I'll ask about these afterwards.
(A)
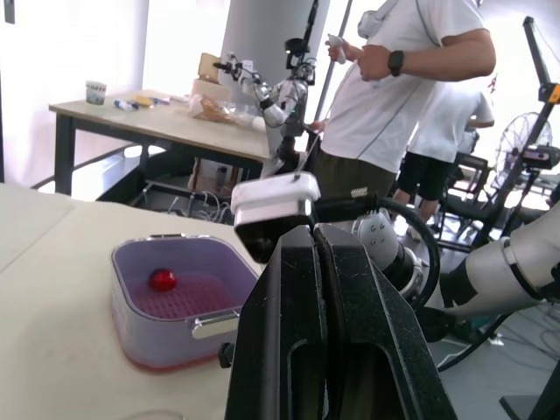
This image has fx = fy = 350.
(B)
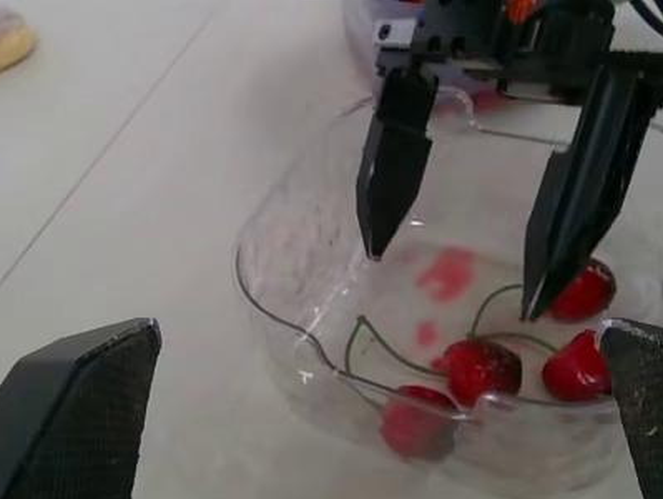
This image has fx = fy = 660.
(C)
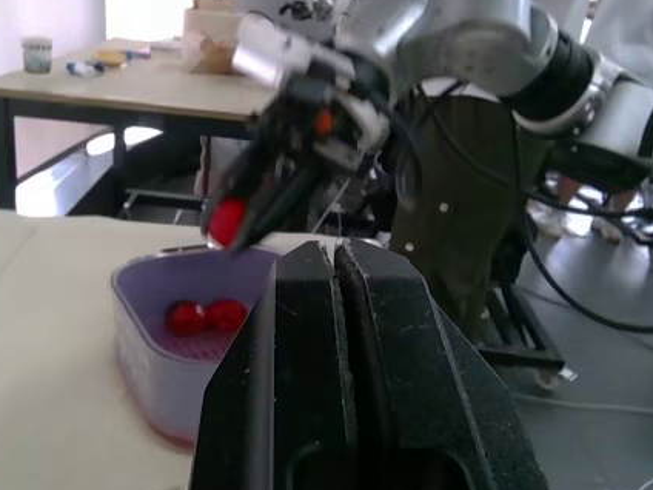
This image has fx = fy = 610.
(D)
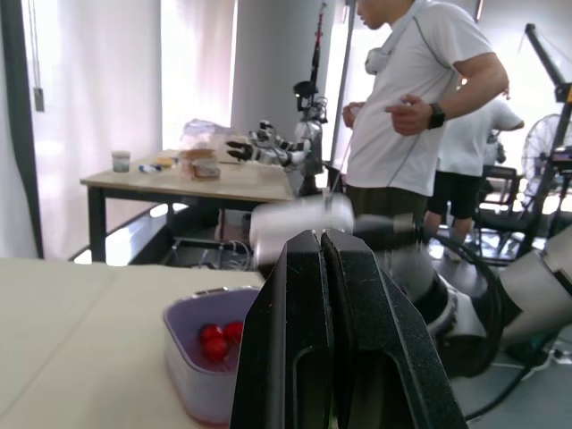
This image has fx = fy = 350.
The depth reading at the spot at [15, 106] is 1028 millimeters.
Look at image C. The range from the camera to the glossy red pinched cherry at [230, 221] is 342 millimeters.
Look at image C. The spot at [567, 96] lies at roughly 382 millimeters from the camera.
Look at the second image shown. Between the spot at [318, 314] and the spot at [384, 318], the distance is 30 millimeters.
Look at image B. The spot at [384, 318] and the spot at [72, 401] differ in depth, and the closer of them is the spot at [72, 401].
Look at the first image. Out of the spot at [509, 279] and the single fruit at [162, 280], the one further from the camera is the single fruit at [162, 280].
